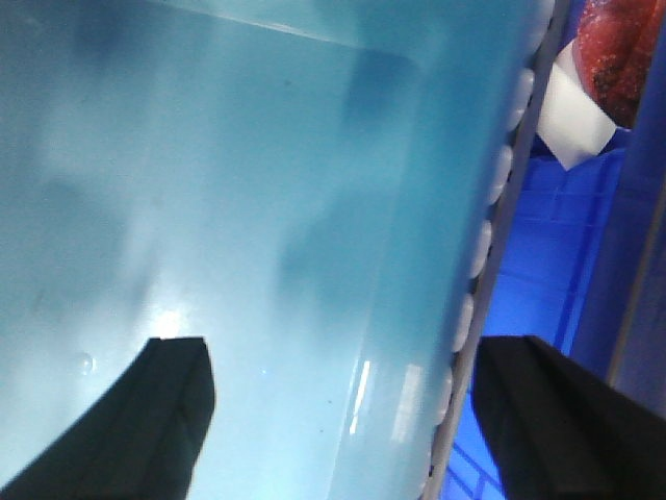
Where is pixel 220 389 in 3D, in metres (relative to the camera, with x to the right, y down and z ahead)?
(-0.048, 0.066, 0.219)

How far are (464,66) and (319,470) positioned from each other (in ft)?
0.58

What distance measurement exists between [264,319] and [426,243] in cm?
7.4

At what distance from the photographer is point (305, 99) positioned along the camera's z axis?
212 millimetres

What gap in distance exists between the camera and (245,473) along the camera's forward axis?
0.731ft

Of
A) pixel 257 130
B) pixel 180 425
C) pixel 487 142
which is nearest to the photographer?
pixel 180 425

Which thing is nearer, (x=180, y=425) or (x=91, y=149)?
(x=180, y=425)

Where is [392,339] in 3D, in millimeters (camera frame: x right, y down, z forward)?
(25, 44, 216)

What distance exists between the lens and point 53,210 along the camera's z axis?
0.21 metres

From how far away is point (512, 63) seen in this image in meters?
0.16

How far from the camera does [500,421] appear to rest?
0.09 meters

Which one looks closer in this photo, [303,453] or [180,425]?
[180,425]

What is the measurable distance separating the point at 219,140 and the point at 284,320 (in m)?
0.08

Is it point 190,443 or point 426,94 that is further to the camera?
point 426,94

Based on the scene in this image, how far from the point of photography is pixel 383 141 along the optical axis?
21.6 cm

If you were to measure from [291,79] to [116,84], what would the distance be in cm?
7.0

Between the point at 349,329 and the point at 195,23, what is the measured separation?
141mm

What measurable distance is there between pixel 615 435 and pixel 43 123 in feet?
0.71

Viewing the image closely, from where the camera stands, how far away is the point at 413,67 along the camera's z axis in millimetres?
213

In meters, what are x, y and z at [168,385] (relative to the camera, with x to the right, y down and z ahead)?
(-0.030, 0.027, 0.093)

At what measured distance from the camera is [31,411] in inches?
8.33

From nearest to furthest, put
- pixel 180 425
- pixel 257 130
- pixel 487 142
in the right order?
pixel 180 425
pixel 487 142
pixel 257 130

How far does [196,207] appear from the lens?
0.693 ft
